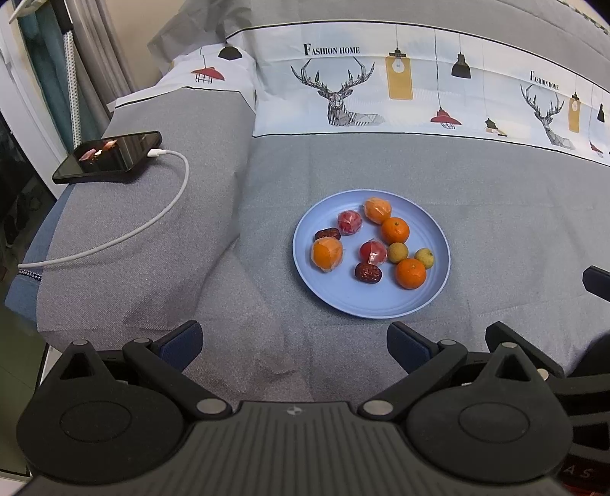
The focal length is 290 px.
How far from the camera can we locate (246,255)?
36.7cm

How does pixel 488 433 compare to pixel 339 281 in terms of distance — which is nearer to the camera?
pixel 488 433

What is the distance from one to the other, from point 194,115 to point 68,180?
0.633 feet

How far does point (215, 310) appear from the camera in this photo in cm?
27.4

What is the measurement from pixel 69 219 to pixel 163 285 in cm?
13.2

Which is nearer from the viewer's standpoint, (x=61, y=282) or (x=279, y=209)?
(x=61, y=282)

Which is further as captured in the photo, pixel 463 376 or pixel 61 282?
pixel 61 282

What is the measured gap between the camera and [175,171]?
0.272 meters

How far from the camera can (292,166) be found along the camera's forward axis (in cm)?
47.0

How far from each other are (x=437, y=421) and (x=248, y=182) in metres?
0.447

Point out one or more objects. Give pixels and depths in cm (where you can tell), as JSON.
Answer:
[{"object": "printed pillow band", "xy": [419, 88]}, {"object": "light blue plate", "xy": [381, 303], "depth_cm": 30.8}, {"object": "black phone", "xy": [107, 157], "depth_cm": 25.7}, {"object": "white charging cable", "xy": [150, 222]}]

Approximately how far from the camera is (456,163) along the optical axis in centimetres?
44.5

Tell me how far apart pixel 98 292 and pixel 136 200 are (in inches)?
3.88

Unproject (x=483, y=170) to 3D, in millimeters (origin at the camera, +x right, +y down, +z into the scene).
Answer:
(348, -158, 431)

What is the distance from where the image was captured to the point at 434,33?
0.443 metres

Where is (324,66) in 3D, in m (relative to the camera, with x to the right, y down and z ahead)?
(0.059, -0.419, 0.531)

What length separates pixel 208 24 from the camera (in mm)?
508

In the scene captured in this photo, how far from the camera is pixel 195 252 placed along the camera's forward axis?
0.854ft
